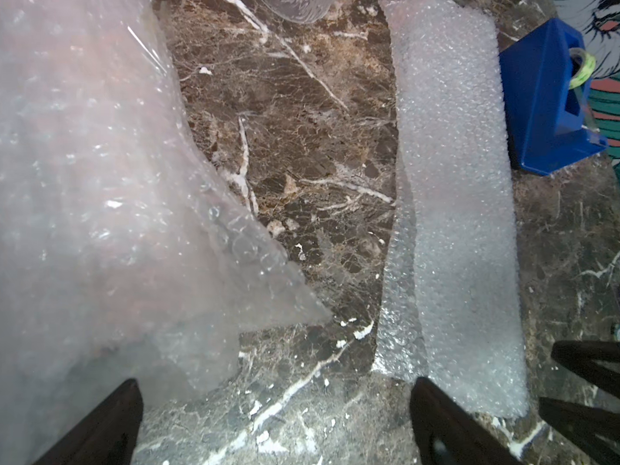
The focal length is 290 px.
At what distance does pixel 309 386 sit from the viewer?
8.07 inches

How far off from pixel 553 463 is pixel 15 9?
0.492 m

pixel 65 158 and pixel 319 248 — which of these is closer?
pixel 65 158

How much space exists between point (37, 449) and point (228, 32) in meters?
0.256

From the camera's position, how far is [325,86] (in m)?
0.263

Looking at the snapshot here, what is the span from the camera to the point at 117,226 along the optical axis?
0.091 m

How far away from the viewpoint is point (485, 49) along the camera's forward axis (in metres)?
0.392

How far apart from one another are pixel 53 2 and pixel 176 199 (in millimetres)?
80

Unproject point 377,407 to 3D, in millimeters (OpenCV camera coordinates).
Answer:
(48, 123, 229)

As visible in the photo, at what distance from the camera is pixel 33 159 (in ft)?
0.275

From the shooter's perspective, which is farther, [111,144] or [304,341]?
[304,341]

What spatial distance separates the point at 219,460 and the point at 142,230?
0.479 ft

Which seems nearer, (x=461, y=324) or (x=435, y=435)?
(x=435, y=435)

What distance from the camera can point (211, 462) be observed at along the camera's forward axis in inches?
6.55

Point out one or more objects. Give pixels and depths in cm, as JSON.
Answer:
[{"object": "dispenser", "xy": [542, 96], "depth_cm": 36.8}, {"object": "flat sheet", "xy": [455, 222], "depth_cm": 31.4}]

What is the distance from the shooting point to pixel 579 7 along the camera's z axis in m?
0.580

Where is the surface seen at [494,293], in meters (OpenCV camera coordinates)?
(0.182, 0.058, 0.321)

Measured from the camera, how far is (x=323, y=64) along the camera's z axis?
0.875 ft
